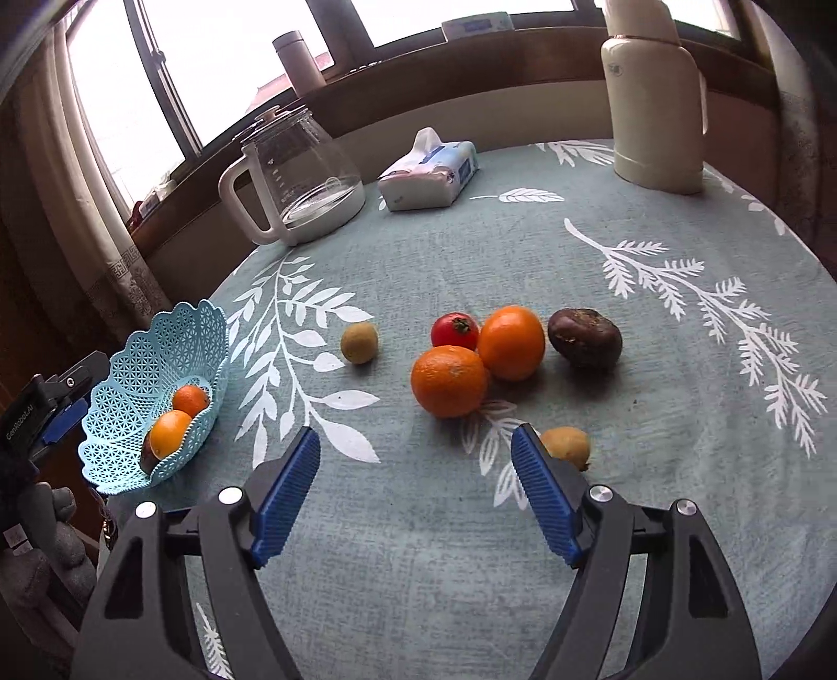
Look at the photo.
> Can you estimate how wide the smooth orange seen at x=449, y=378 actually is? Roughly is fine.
38 millimetres or so.
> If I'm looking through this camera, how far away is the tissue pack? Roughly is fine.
About 331 millimetres.
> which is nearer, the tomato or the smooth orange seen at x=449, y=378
The smooth orange, it seems.
